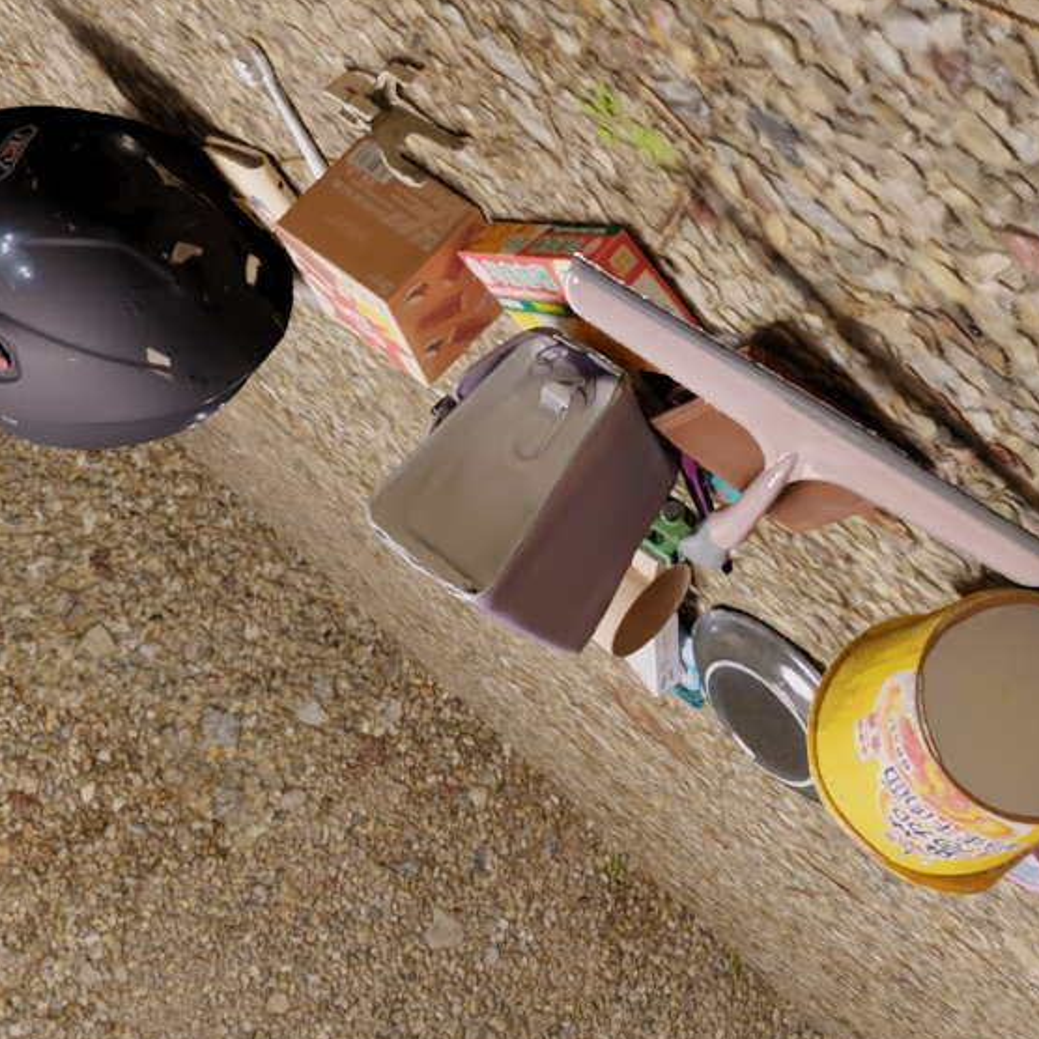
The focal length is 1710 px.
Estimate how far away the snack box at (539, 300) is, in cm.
88.6
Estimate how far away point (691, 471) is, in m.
0.970
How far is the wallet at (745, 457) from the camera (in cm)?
82.0
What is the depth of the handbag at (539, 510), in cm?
94.7
